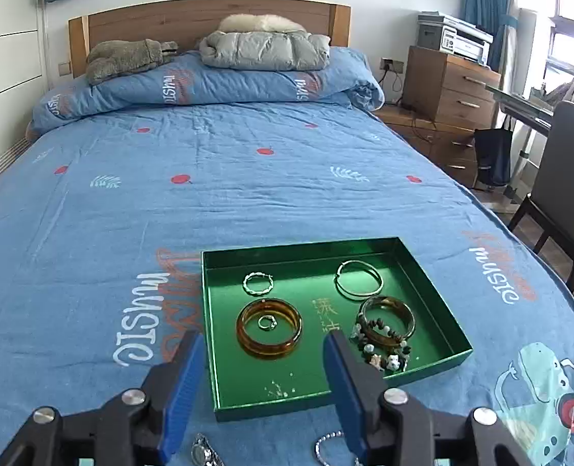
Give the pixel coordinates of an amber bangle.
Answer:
[269,350]

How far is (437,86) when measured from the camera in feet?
4.944

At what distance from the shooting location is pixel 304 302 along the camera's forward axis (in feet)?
1.280

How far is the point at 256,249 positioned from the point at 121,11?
1.677 m

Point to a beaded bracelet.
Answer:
(387, 356)

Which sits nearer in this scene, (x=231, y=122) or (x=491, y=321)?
(x=491, y=321)

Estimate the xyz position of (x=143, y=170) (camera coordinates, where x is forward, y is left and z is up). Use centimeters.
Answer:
(66.8, 33.1, 15.1)

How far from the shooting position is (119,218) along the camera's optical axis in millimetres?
507

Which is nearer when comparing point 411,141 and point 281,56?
point 281,56

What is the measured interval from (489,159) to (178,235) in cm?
175.7

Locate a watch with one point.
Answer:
(213,464)

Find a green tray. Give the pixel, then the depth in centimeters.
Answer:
(295,385), 29.7 centimeters

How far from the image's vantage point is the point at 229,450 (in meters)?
0.238

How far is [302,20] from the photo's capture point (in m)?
1.446

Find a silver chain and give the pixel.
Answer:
(336, 460)

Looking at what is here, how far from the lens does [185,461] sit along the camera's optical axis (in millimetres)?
223

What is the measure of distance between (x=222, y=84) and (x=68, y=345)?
113.0 cm

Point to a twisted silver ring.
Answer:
(245, 284)

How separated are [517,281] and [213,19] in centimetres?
171.3

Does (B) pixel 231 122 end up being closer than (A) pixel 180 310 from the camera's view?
No

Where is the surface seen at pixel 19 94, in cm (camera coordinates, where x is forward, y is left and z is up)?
(105.4, 135.2, 76.0)

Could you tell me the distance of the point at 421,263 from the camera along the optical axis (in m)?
0.481

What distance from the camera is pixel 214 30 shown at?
139.3 centimetres
